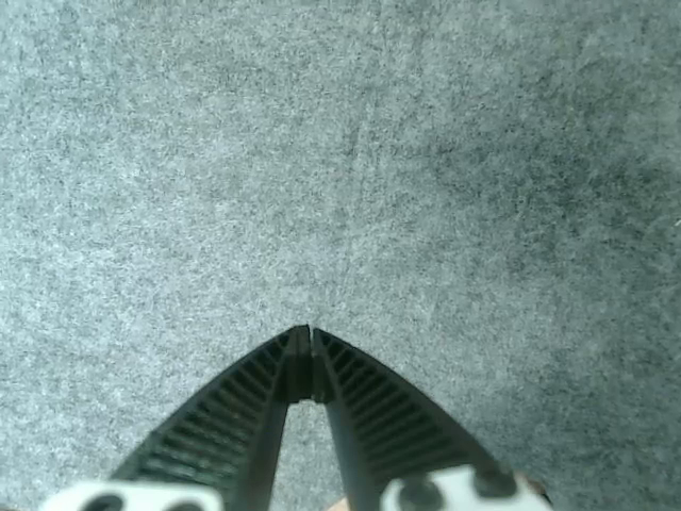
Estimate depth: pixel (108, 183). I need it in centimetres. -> 24.5 cm.
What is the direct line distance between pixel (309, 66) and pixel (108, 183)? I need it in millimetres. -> 117 mm.
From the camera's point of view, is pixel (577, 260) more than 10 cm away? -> Yes.
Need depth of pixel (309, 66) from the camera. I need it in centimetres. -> 22.6 cm.
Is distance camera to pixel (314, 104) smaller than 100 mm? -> No.
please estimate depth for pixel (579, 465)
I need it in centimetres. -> 23.6 cm.
